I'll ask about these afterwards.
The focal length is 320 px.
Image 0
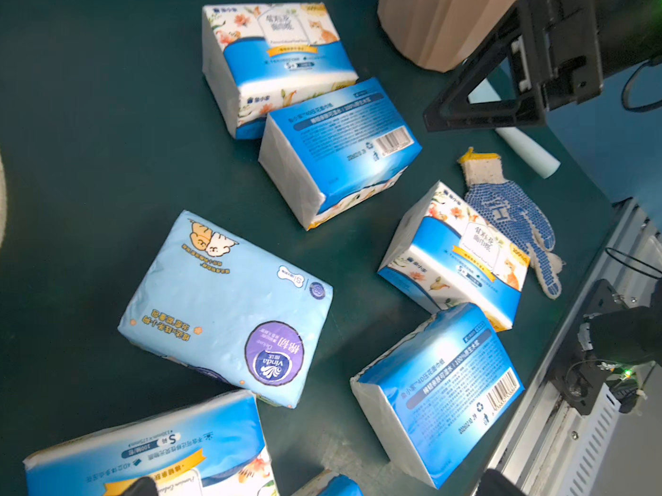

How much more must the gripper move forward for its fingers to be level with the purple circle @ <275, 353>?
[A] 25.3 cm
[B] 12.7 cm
B
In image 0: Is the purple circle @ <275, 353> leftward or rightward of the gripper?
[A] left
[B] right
A
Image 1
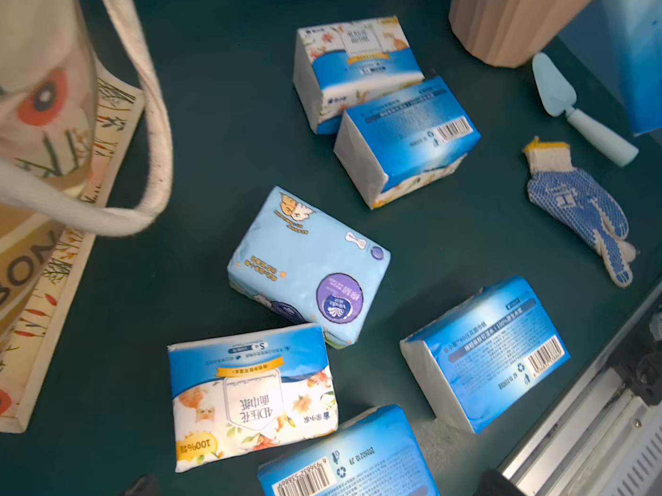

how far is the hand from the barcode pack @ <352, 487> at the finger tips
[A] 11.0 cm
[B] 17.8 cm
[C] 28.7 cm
B
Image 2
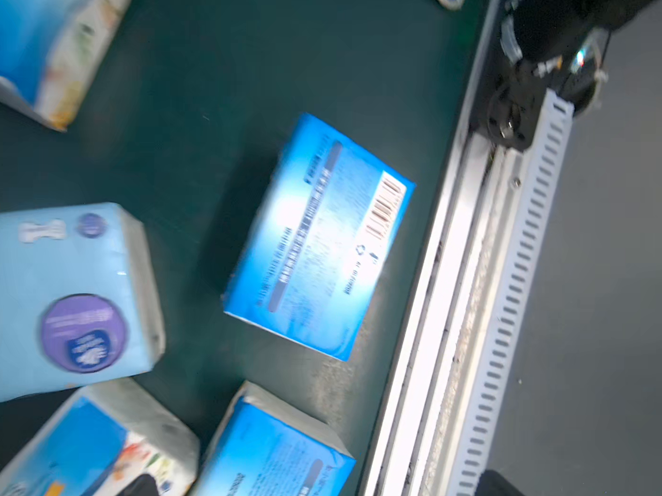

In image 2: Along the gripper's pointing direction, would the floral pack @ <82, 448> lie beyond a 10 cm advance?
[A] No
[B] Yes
A
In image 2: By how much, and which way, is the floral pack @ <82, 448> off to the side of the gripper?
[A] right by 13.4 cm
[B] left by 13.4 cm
B
